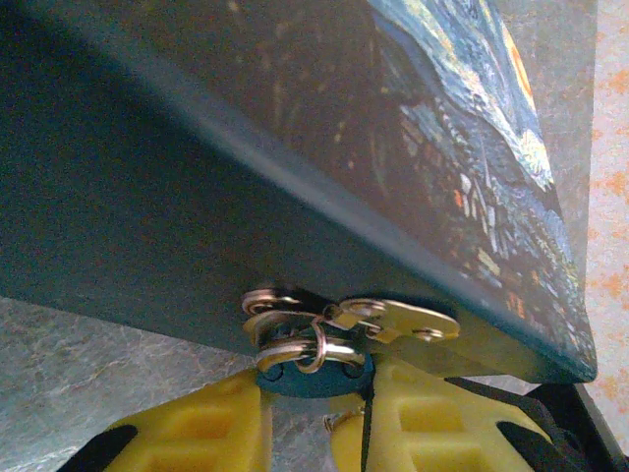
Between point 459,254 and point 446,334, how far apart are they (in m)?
0.018

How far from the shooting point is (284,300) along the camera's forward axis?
7.5 cm

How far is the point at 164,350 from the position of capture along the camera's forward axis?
13.5 centimetres

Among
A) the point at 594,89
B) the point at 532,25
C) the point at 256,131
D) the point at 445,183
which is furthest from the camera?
the point at 594,89

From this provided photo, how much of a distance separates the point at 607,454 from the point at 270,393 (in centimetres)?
12.1

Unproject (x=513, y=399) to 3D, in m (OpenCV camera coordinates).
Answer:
(0.071, 0.057, 0.133)

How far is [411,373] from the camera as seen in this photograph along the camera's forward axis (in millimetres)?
82

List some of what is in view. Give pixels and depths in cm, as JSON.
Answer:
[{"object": "brass hasp", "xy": [408, 319], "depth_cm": 6.9}, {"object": "blue night-sky box", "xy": [198, 167], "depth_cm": 4.4}, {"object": "silvery shackle", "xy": [296, 350], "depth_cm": 7.5}, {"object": "padlock", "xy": [314, 380], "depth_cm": 8.2}]

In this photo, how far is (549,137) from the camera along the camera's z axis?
0.395 m

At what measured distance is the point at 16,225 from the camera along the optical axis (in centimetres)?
6.2

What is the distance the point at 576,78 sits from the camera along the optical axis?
1.484ft

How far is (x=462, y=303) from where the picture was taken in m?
0.066

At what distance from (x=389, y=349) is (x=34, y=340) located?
99 millimetres

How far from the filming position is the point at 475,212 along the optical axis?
77 mm

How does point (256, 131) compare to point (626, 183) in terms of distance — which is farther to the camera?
point (626, 183)

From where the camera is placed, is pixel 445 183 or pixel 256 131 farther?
pixel 445 183

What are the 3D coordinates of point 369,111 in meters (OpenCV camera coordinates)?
(0.009, -0.020, 0.061)

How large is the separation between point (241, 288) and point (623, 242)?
0.631 m
